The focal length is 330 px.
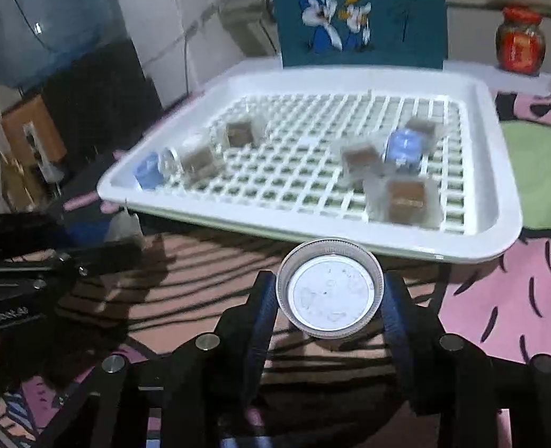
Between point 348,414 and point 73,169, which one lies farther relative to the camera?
point 73,169

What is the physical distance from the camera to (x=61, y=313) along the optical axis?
0.685 feet

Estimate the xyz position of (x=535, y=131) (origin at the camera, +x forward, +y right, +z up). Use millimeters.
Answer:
(235, 253, 87)

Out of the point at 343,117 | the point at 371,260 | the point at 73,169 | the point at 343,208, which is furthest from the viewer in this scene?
the point at 73,169

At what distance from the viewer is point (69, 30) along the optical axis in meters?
0.375

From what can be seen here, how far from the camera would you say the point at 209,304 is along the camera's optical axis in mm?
191

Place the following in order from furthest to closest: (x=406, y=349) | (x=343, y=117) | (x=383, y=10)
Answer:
(x=383, y=10) > (x=343, y=117) > (x=406, y=349)

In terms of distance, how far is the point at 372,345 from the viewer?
0.485 ft

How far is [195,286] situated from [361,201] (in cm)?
12.1

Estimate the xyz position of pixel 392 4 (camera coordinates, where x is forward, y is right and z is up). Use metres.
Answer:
(0.358, 0.154, 0.307)

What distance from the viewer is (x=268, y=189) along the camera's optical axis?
0.788ft

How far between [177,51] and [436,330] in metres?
0.620

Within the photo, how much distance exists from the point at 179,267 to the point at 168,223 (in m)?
0.054

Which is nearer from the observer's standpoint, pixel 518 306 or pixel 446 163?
pixel 518 306

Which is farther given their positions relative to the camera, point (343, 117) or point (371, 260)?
point (343, 117)

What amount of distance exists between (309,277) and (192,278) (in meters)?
0.109

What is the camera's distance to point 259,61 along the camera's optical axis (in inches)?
23.10

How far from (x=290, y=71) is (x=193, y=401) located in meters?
0.388

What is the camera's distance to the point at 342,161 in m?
0.223

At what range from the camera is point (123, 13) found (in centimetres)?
51.5

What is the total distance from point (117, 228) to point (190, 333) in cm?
8.2

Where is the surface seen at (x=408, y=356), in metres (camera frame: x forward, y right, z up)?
(0.075, 0.033, -0.035)

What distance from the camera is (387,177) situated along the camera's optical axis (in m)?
0.191
